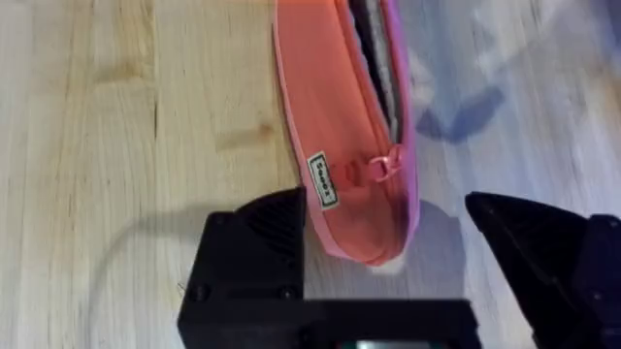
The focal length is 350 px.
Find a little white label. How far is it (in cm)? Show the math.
Position in the image: (322, 181)
Edge pixels: (314, 154), (330, 207)
Apparent size = sqrt((330 - 314)^2 + (207 - 154)^2) = 55 px
Actual size: about 3.7 cm
Depth = focal length * actual size / apparent size = 350 * 3.7 / 55 = 23.5 cm
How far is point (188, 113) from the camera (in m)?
0.277
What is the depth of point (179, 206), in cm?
26.3
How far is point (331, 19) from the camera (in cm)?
21.2
